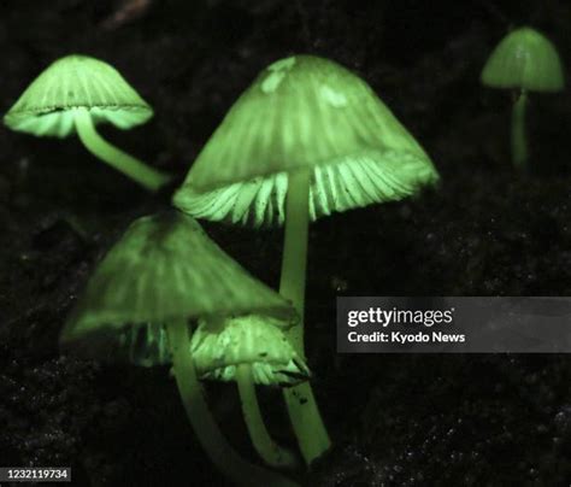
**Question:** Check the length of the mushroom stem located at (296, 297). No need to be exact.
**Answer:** 2 cm

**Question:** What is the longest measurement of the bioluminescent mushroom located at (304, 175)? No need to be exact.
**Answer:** 3 cm

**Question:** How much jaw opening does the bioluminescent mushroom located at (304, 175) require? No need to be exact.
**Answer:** 2 cm

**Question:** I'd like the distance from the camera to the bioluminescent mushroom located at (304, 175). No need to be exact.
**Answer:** 9 cm

